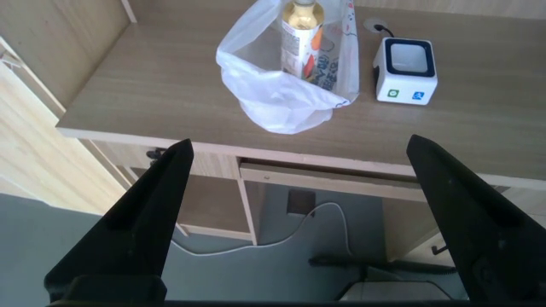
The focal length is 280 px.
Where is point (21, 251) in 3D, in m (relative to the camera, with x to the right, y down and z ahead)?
(-0.955, 0.348, 1.090)

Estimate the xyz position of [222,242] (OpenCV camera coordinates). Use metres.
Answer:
(-0.187, 0.319, 1.097)

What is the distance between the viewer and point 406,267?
1029 millimetres

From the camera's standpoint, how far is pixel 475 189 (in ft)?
0.298

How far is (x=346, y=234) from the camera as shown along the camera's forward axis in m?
1.109

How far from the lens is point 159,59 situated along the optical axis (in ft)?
1.968

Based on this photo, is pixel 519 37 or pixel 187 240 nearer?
pixel 519 37

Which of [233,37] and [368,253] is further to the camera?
[368,253]

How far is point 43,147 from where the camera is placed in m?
0.665

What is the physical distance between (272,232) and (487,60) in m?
0.850

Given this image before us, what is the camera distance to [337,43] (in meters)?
0.591

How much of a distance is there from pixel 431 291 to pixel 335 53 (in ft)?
2.920

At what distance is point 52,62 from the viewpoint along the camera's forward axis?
0.508 metres

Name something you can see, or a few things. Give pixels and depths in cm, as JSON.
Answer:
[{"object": "bag", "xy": [273, 101], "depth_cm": 41.9}]

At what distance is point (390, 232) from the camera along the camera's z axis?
1055 mm

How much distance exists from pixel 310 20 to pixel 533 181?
0.437 m

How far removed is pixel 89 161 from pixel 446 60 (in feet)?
2.798
